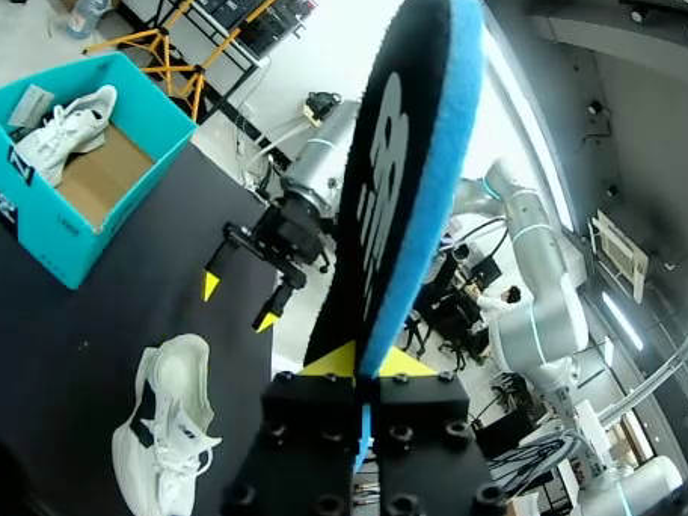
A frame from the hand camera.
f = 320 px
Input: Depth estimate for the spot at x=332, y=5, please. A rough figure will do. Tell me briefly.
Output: Roughly 2.3 m from the viewpoint.
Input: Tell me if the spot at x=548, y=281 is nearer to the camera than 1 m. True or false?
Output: true
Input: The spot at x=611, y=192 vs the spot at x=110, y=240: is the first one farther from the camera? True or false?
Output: true
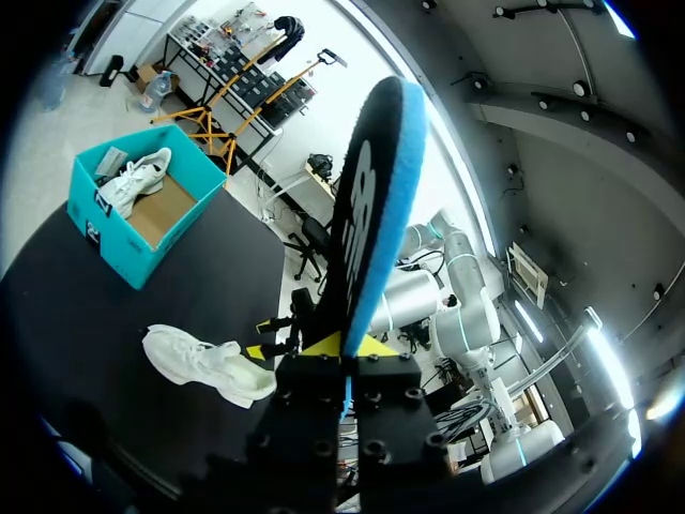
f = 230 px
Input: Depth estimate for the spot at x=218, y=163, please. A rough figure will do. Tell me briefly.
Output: Roughly 2.2 m from the viewpoint.
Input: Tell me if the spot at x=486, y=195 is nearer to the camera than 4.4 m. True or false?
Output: true
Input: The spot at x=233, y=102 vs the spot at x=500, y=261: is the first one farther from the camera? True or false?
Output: false
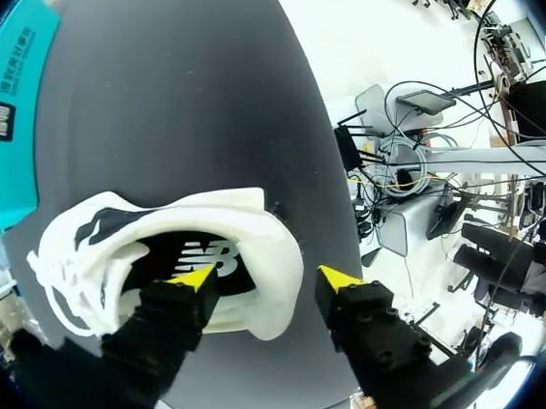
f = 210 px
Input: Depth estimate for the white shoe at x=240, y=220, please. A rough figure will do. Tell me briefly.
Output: Roughly 0.1 m from the viewpoint.
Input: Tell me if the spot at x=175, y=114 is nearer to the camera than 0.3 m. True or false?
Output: true
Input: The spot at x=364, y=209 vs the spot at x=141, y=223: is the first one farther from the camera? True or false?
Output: true
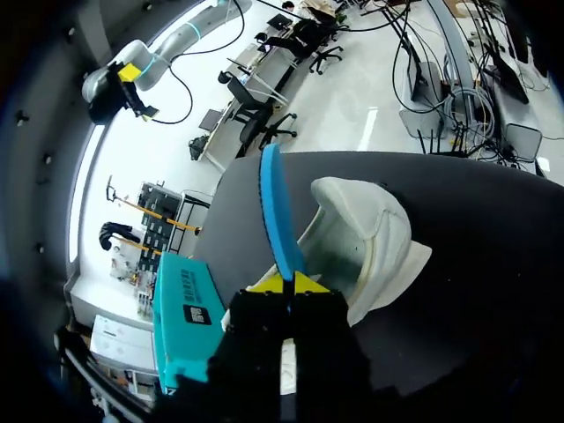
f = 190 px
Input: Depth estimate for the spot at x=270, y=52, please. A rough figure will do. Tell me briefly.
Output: Roughly 2.4 m from the viewpoint.
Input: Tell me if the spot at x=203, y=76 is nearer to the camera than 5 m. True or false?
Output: true
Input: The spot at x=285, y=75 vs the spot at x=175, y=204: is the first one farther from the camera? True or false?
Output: true
